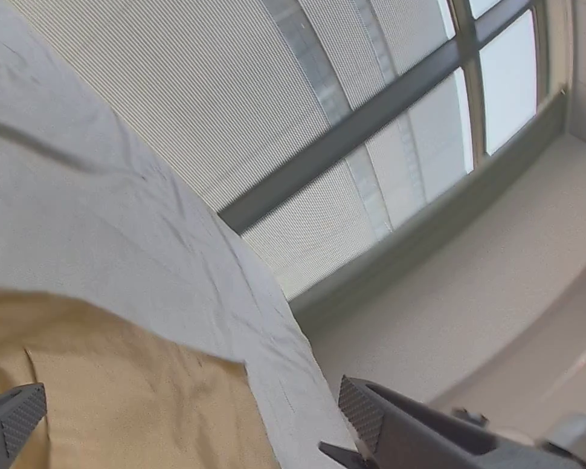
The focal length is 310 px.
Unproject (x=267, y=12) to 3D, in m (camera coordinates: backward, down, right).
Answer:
(-1.051, -0.835, -0.045)

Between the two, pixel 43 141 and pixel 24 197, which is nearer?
pixel 24 197

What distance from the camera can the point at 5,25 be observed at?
405mm

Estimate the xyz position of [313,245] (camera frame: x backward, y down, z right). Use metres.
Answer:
(-1.780, 0.057, 0.113)

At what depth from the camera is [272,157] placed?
1.442 meters

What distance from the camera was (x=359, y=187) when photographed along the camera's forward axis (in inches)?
66.79

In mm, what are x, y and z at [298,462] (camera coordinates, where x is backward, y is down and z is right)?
(-504, 405, 36)

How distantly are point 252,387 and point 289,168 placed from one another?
3.682 ft

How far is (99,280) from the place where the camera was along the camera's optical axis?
0.308 m

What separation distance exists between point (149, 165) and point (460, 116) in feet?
5.909

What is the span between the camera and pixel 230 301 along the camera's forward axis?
2.368 feet

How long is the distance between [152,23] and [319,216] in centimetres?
118.4

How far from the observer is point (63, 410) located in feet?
0.459

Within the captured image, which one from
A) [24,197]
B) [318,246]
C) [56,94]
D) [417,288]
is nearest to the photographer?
[24,197]

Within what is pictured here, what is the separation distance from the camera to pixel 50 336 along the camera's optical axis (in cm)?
15.9

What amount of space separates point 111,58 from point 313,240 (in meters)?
1.315

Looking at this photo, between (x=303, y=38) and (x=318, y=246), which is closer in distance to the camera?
(x=303, y=38)

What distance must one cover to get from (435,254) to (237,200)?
1465 mm

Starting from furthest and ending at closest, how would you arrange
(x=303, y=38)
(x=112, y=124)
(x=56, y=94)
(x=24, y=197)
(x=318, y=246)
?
(x=318, y=246) > (x=303, y=38) > (x=112, y=124) > (x=56, y=94) > (x=24, y=197)

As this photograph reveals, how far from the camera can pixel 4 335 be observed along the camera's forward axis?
0.123m

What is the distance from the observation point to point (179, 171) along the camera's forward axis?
1237 mm

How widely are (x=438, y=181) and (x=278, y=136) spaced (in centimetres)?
117.2

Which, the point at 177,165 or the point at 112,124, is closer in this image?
the point at 112,124
